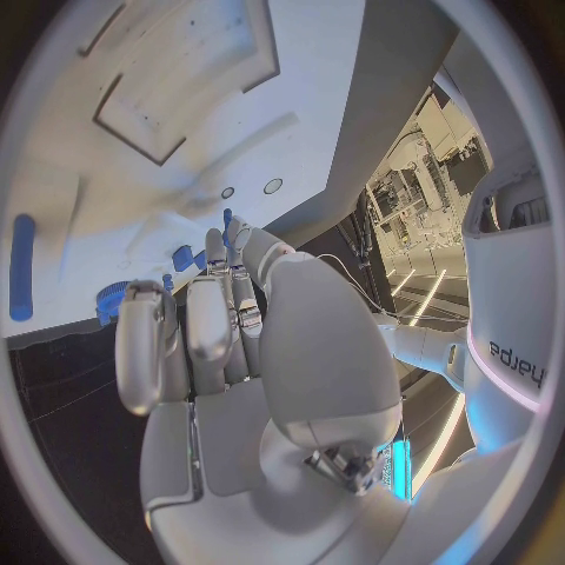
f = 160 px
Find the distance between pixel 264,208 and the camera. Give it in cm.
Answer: 19.6 cm
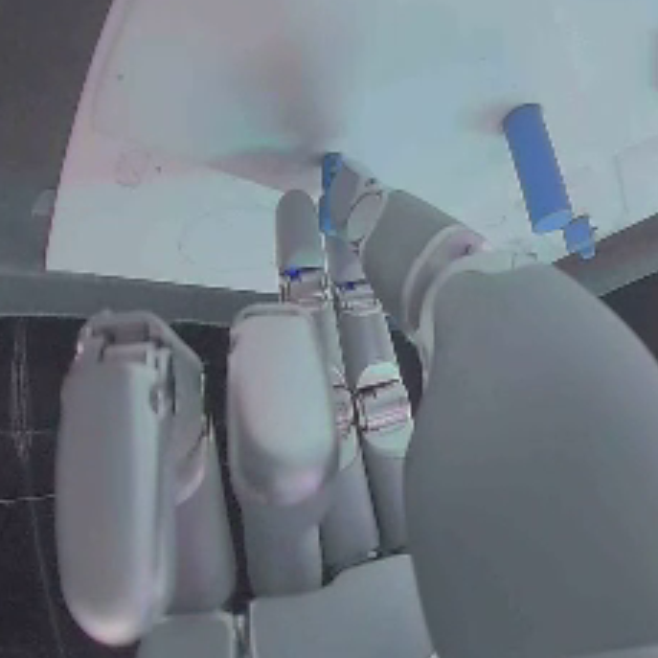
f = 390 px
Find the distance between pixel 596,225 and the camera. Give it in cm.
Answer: 25.3 cm
